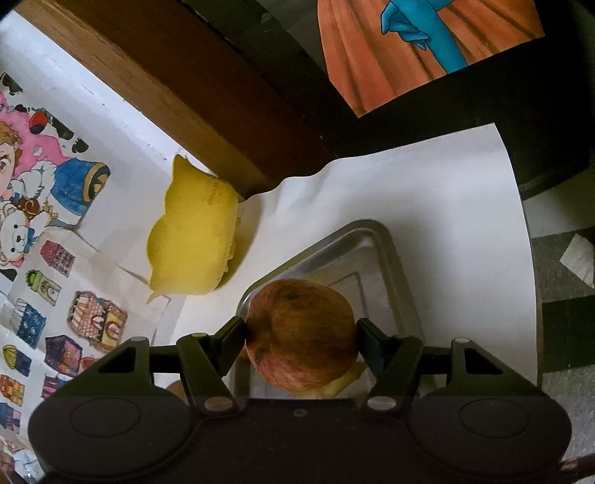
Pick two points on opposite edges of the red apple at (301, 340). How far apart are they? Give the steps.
True size ≈ 5.5 cm
Endpoints: (290, 278), (311, 392)
Size in the image = √((311 - 290)² + (392 - 278)²) = 116 px
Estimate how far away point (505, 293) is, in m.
0.16
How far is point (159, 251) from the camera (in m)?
0.29
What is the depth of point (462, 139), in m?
0.25
